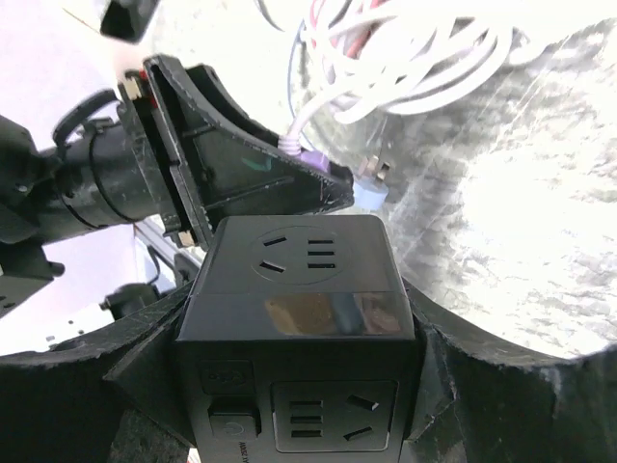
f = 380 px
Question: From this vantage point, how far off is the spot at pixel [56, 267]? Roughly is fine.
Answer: The z-distance from the camera to the spot at pixel [56, 267] is 10 inches.

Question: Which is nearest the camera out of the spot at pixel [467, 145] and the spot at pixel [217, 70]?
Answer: When the spot at pixel [467, 145] and the spot at pixel [217, 70] are compared by distance to the camera, the closer is the spot at pixel [467, 145].

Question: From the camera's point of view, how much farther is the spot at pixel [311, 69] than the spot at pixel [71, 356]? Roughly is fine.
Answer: How much farther the spot at pixel [311, 69] is than the spot at pixel [71, 356] from the camera: 11 inches.

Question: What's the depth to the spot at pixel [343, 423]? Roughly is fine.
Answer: The distance between the lens and the spot at pixel [343, 423] is 4 inches.

